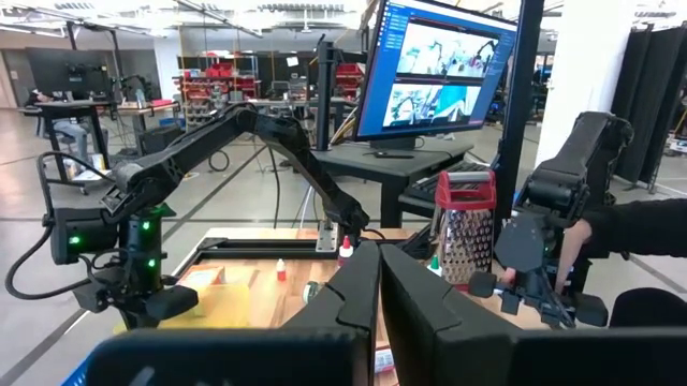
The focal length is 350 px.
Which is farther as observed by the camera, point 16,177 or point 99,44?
point 99,44

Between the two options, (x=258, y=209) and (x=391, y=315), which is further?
(x=258, y=209)

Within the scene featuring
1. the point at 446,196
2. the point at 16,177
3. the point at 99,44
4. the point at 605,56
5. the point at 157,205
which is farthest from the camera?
the point at 99,44

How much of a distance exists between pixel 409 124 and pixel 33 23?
549.0 centimetres

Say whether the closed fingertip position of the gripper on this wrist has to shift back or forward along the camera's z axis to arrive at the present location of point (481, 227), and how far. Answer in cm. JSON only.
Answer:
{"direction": "forward", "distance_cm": 52.5}

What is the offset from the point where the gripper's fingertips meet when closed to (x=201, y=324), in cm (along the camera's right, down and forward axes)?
(-23.7, 18.0, 43.1)

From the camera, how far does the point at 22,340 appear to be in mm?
1546

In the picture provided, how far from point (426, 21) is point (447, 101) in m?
0.261

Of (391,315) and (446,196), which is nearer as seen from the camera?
(391,315)

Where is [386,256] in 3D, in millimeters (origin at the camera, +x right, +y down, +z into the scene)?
(11, 16, 96)

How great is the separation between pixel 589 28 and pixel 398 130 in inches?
102.01

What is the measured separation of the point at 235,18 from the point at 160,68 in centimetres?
124.2

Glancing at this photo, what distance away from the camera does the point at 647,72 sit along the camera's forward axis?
2.978 m

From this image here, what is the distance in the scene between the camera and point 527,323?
542mm

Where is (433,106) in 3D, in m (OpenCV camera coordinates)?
(0.262, -0.274, 1.053)

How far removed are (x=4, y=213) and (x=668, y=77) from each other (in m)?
5.442

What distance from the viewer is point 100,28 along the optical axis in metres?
4.261

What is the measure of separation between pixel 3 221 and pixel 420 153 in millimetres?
3139

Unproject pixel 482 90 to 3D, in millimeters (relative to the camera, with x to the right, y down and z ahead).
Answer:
(456, -357, 1163)

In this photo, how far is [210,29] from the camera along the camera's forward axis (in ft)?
14.848

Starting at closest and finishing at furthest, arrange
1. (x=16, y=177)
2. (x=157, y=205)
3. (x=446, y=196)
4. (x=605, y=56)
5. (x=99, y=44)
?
(x=157, y=205) → (x=446, y=196) → (x=605, y=56) → (x=16, y=177) → (x=99, y=44)

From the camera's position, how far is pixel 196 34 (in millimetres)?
4531

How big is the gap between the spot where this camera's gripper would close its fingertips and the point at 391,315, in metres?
0.023

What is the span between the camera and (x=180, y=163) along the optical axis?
500 mm

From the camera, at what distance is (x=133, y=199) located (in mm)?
455

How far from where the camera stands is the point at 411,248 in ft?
2.721

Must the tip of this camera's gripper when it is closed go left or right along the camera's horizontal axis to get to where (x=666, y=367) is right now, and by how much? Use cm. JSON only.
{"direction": "right", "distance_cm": 2.3}
